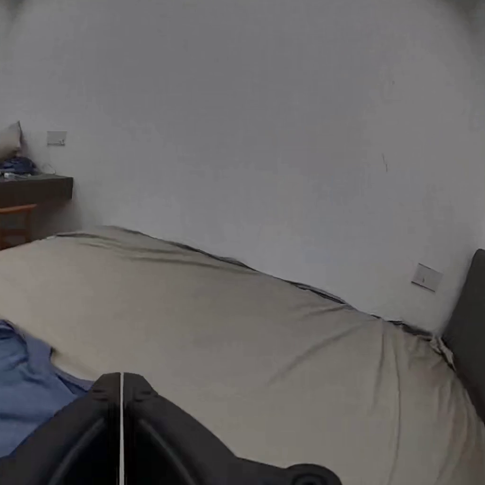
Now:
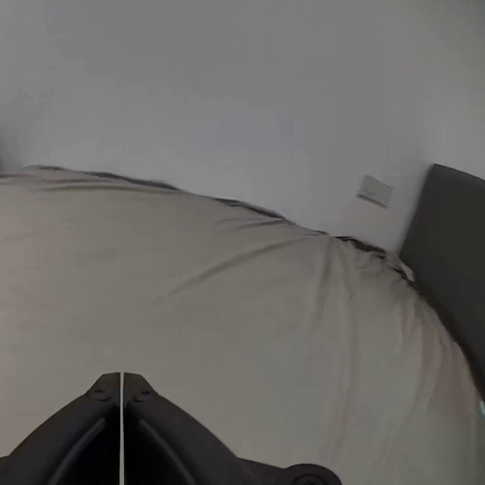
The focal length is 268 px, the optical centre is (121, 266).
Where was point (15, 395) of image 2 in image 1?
hidden
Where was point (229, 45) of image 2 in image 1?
[309, 133]
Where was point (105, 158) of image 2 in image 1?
[186, 230]
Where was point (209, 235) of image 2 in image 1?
[287, 322]
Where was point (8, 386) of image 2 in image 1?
hidden
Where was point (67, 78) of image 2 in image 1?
[155, 147]
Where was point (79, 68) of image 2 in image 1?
[168, 139]
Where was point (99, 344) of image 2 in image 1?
[219, 427]
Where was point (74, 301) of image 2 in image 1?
[192, 387]
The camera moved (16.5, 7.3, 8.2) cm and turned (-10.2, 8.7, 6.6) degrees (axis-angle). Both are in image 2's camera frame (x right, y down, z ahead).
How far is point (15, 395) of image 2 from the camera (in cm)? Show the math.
In image 1: hidden, so can't triangulate
Depth by eye ≈ 29.0 cm
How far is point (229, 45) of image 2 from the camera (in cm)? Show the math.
In image 1: (309, 133)
Lens distortion: too large to triangulate
Depth by eye ≈ 76.3 cm
